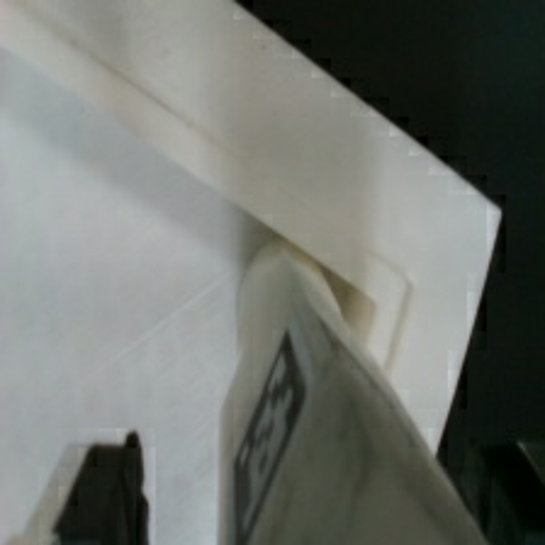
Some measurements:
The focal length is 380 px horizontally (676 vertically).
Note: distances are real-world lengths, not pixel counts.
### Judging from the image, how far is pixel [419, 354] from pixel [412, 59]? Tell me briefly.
Approximately 5.5 centimeters.

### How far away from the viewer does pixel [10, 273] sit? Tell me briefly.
I'd estimate 12.7 centimeters.

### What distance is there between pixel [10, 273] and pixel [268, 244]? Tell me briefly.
8.5 centimeters or so.

